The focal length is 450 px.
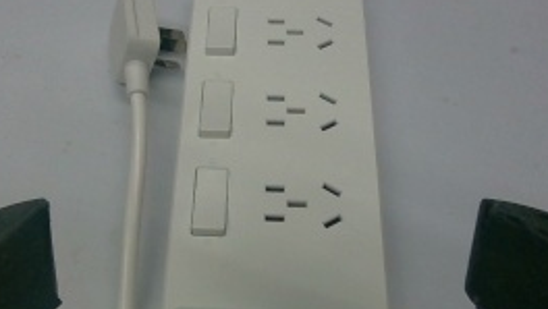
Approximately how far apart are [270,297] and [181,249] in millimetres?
39

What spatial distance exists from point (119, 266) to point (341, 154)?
10.9cm

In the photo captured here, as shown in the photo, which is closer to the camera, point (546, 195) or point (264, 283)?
point (264, 283)

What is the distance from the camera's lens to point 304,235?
180 mm

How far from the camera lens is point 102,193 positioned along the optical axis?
0.21 m

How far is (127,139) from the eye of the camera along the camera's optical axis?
0.723 ft

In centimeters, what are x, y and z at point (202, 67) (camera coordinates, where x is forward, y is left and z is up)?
(21.2, 3.4, 4.1)

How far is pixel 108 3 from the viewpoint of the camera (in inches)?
10.18

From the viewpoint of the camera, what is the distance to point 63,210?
201 millimetres

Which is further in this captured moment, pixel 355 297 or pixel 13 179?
pixel 13 179

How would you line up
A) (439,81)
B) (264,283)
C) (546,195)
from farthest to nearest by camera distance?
(439,81)
(546,195)
(264,283)

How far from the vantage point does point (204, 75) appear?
0.689ft

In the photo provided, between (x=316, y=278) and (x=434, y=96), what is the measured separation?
122 millimetres

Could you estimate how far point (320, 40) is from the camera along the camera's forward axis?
0.731 feet

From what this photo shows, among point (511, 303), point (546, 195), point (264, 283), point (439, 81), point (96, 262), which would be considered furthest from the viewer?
point (439, 81)

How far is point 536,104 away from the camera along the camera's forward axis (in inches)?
9.64

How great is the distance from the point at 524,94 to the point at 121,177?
20.6 centimetres

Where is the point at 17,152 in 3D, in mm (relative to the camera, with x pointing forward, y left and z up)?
(213, 128, 1)

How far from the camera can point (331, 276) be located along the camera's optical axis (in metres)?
0.17

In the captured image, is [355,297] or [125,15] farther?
[125,15]

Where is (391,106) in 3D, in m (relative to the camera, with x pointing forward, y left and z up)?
(0.239, -0.058, 0.024)

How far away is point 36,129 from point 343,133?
0.15m

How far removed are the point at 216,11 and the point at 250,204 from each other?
102 millimetres
